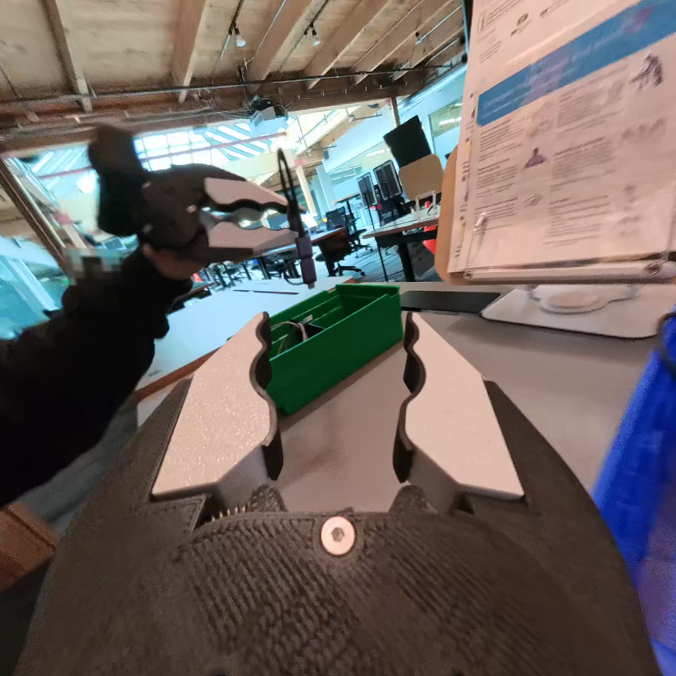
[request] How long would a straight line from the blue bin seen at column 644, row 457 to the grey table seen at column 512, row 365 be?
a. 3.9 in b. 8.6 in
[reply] b
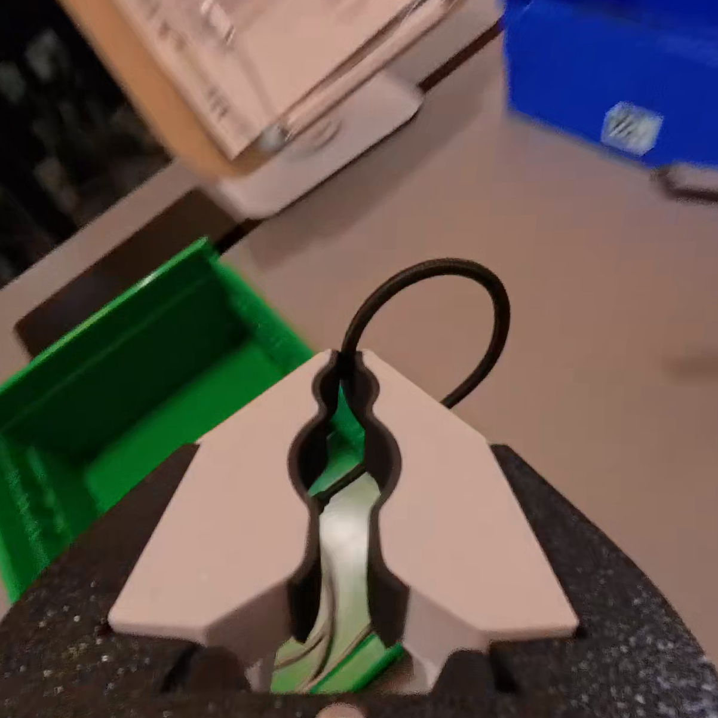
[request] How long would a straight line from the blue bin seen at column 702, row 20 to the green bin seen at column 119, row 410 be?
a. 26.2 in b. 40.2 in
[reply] a
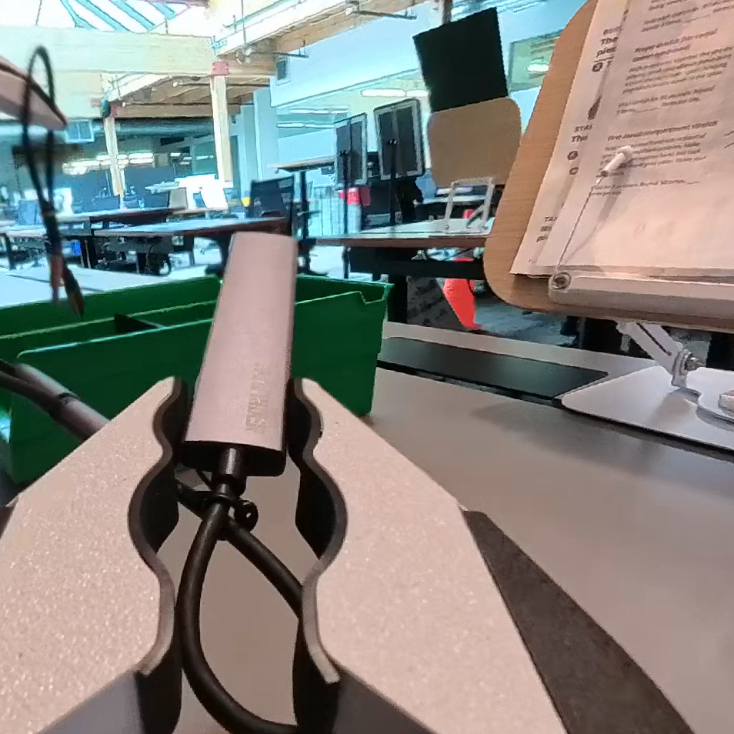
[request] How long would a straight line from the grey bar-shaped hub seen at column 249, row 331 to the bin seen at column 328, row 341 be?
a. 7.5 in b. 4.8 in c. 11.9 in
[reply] c
